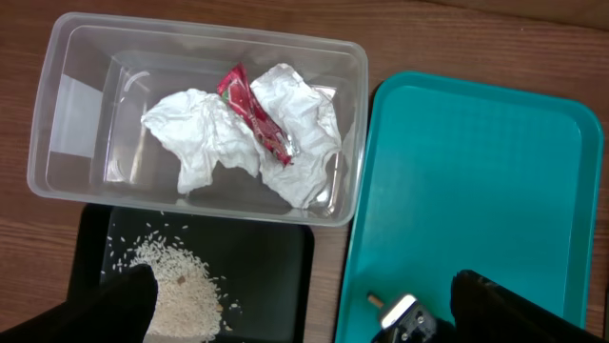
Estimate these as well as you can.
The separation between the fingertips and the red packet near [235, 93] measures 0.308 m.
